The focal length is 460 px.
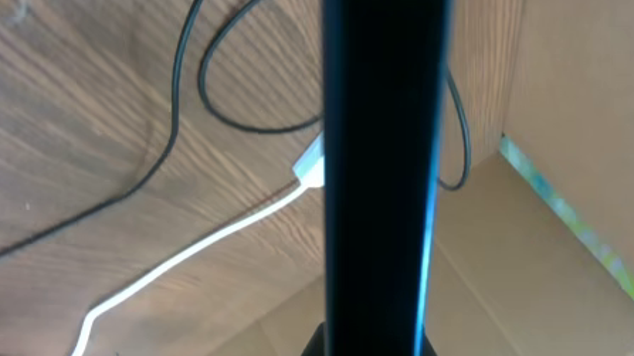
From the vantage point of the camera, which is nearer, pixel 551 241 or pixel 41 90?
pixel 41 90

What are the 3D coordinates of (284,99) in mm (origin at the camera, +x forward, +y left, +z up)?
(446, 30, 75)

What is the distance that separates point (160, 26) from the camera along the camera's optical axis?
319 millimetres

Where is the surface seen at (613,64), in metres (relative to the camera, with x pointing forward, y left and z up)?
(0.465, -0.314, 0.121)

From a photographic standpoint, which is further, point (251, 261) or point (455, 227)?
point (455, 227)

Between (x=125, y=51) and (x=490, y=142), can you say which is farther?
(x=490, y=142)

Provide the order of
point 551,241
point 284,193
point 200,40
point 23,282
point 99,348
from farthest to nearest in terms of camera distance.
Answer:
point 551,241, point 99,348, point 284,193, point 23,282, point 200,40

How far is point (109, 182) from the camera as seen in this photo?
41.1cm

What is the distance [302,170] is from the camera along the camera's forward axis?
1.762 feet

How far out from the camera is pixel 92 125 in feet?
1.165

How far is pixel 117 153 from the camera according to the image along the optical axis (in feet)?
1.277

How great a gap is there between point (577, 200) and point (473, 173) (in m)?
0.228

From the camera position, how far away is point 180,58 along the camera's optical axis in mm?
341

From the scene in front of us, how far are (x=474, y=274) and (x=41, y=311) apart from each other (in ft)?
2.282

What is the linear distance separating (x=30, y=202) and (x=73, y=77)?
12.8 centimetres

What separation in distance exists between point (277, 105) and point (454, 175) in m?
0.539

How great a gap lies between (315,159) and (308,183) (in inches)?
1.50

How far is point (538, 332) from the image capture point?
803 mm

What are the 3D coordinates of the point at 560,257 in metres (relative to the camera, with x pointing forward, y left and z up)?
(0.832, -0.460, -0.149)

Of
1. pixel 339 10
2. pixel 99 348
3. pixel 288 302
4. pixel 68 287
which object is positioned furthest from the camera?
pixel 288 302

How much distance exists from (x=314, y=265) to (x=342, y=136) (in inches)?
32.85

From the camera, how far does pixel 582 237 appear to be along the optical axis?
81.5cm

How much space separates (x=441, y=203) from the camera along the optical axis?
0.927m
